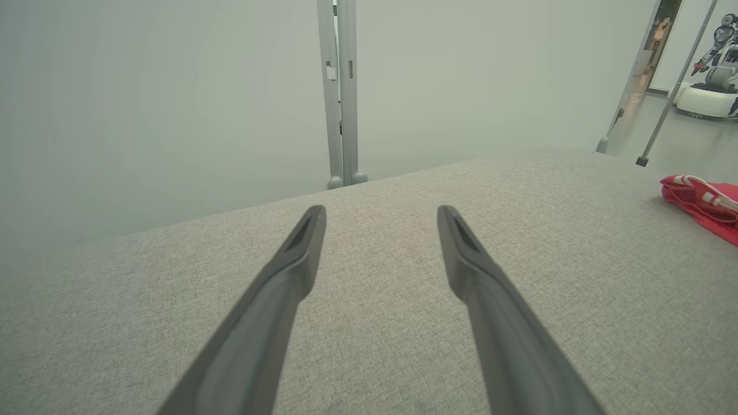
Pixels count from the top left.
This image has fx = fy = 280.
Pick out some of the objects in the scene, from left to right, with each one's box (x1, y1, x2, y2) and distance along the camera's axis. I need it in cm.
1. white partition panel: [0, 0, 330, 262]; 46.3 cm
2. white partition panel: [356, 0, 655, 180]; 69.5 cm

